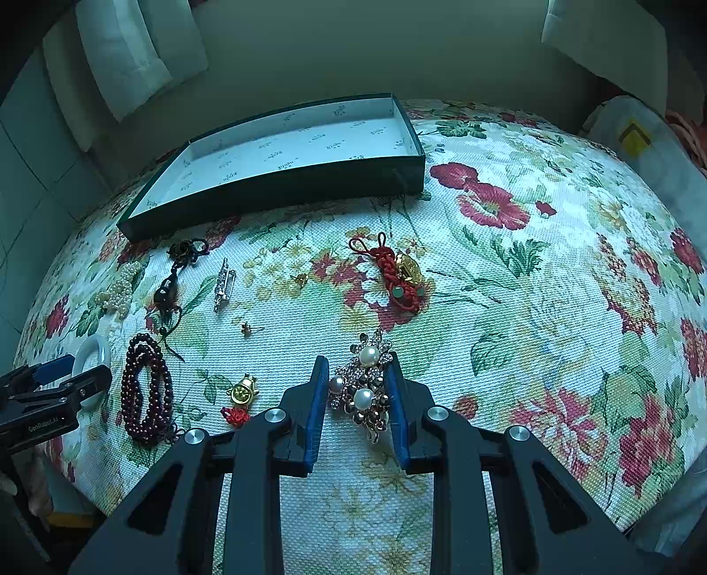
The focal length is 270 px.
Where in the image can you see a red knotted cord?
[393, 274]

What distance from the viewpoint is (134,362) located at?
14.5cm

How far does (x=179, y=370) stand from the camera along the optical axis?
5.66 inches

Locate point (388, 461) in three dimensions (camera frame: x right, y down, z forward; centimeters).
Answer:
(1.4, 7.5, 10.6)

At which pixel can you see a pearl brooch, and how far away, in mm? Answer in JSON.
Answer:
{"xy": [365, 389], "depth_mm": 109}

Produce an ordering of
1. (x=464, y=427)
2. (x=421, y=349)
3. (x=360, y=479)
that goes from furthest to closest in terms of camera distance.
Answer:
(x=421, y=349)
(x=360, y=479)
(x=464, y=427)

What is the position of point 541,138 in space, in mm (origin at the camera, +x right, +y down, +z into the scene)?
(262, -223, 269)

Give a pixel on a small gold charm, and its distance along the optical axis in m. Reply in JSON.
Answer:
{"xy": [241, 394], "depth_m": 0.126}

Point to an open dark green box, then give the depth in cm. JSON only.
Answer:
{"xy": [283, 190], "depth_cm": 20.3}

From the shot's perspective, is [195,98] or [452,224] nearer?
[452,224]

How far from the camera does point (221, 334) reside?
15.5 cm

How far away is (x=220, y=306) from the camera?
168mm

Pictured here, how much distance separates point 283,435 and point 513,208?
221mm

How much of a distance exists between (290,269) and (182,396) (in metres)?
0.111

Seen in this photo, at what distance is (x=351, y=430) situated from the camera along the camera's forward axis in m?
0.117

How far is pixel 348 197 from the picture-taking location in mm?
212

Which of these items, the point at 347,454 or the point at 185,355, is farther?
the point at 185,355

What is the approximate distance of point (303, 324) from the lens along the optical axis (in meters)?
0.153

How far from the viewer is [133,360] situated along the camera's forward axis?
144 mm

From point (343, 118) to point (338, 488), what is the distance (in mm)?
402

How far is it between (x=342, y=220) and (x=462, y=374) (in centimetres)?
13.7
